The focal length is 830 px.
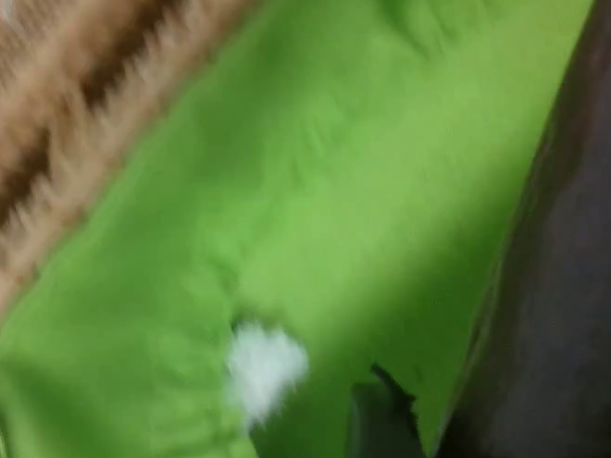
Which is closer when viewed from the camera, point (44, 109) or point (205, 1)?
point (205, 1)

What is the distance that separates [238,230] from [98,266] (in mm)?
64

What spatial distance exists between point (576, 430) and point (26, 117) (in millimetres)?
142

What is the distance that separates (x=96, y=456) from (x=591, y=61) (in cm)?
15.6

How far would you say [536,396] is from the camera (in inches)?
3.52

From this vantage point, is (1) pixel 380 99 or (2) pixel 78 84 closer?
(2) pixel 78 84

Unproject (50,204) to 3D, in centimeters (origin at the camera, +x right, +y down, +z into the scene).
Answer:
(-5.0, -0.5, 15.9)

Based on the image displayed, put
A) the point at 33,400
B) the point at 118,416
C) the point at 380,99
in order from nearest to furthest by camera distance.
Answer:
the point at 33,400 → the point at 118,416 → the point at 380,99

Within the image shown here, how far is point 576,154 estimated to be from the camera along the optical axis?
91 millimetres

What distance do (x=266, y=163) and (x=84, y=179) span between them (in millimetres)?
80

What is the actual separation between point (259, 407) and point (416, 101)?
0.10 m

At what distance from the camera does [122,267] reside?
0.20 meters

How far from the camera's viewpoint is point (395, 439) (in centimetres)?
9.6

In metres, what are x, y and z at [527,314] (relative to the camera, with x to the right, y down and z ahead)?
(0.023, 0.009, 0.092)

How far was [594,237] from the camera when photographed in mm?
88

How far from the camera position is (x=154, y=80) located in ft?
0.52

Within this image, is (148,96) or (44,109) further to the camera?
(44,109)

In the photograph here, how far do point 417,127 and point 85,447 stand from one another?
0.420ft

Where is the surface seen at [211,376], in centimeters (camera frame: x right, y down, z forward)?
(-2.8, 4.3, 24.4)

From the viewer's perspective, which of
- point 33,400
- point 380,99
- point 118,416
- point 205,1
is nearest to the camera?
point 205,1

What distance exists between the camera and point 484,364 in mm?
96

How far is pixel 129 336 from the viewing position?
0.21m

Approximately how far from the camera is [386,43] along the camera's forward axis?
0.754ft
